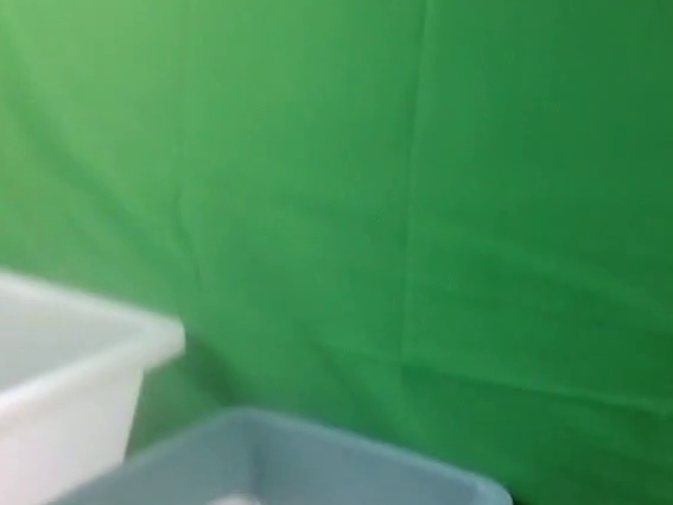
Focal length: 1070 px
<question>I want to know how far point (623, 273) is from the camera. Give it in cm.</question>
<answer>About 64.2cm from the camera.</answer>
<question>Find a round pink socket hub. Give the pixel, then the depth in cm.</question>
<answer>No round pink socket hub in view, so I can't say.</answer>
<question>Depth estimate for point (55, 377), please. Give it in cm.</question>
<answer>Around 68.9cm.</answer>
